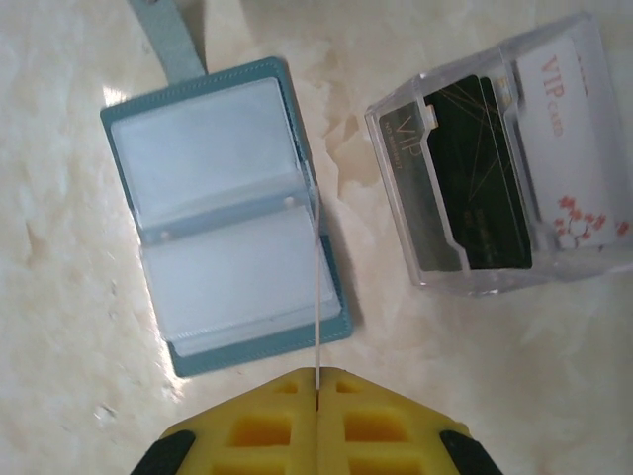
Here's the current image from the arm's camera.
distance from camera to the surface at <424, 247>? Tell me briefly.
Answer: Close to 213 millimetres.
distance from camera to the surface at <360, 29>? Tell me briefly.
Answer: Estimated at 209 millimetres.
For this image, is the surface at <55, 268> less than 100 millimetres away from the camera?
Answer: no
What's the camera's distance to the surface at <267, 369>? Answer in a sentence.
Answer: I'd estimate 231 millimetres.
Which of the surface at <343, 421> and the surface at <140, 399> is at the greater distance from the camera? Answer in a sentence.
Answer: The surface at <140, 399> is farther.
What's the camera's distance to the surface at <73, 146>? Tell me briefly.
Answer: 220 millimetres from the camera.
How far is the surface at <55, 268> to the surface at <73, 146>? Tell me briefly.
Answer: Best guess: 72 millimetres.
